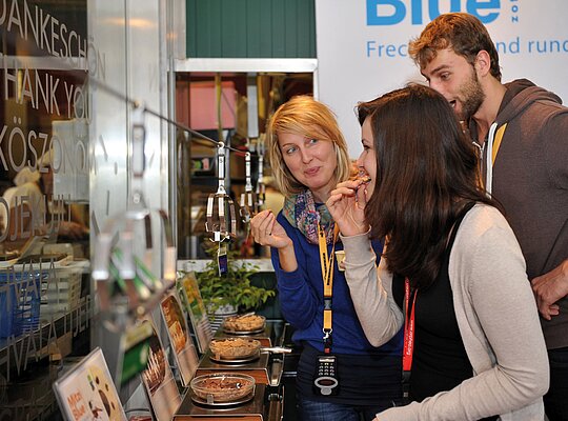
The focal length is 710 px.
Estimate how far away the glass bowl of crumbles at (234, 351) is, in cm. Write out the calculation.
Edge pixels: (208, 348), (261, 348)
True size: about 20.2 cm
Size in pixels = 261 - 208 = 53 px
Distance from the camera = focal length * true size / size in pixels = 710 * 20.2 / 53 = 270.6 cm
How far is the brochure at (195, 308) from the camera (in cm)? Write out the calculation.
Edge pixels: (182, 273), (207, 351)
True size: about 33.6 cm
Size in pixels = sqrt((207 - 182)^2 + (351 - 273)^2) = 82 px
Distance from the camera = focal length * true size / size in pixels = 710 * 33.6 / 82 = 290.9 cm
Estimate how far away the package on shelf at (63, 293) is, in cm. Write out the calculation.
Edge pixels: (52, 267), (52, 321)
True size: about 16.0 cm
Size in pixels = 321 - 267 = 54 px
Distance from the camera = focal length * true size / size in pixels = 710 * 16.0 / 54 = 210.4 cm
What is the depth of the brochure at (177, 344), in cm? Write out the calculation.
Edge pixels: (167, 295), (192, 378)
True size: about 29.8 cm
Size in pixels = sqrt((192 - 167)^2 + (378 - 295)^2) = 87 px
Distance from the camera = focal length * true size / size in pixels = 710 * 29.8 / 87 = 243.2 cm
